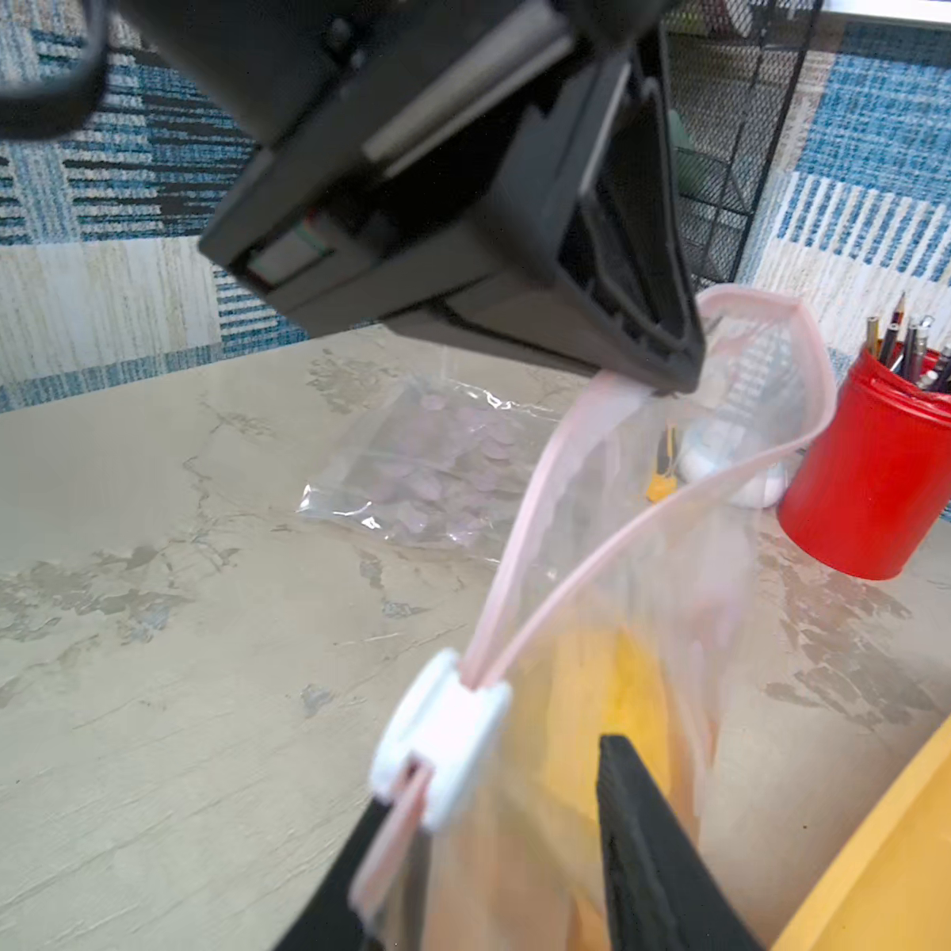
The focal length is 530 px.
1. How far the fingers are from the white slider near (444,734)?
about 0.019 metres
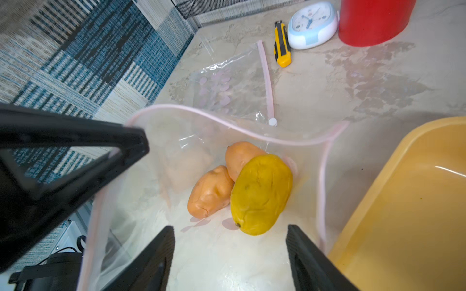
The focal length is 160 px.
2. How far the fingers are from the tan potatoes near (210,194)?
about 0.159 metres
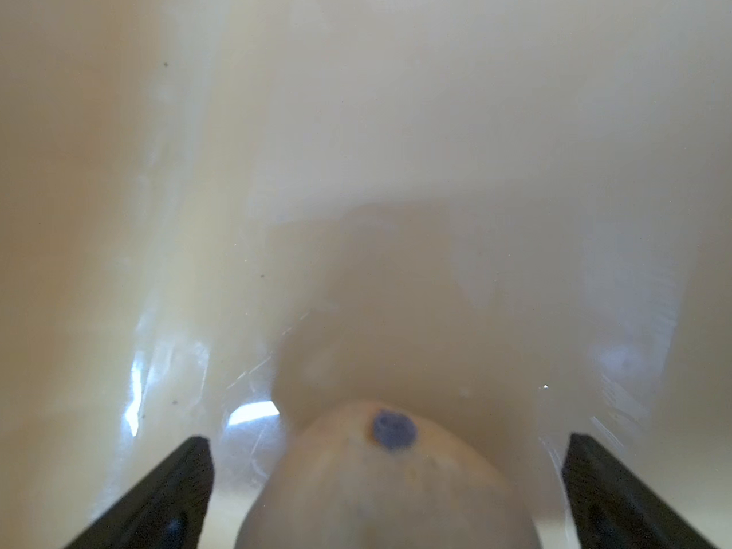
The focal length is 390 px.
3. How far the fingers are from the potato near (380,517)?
about 0.020 metres
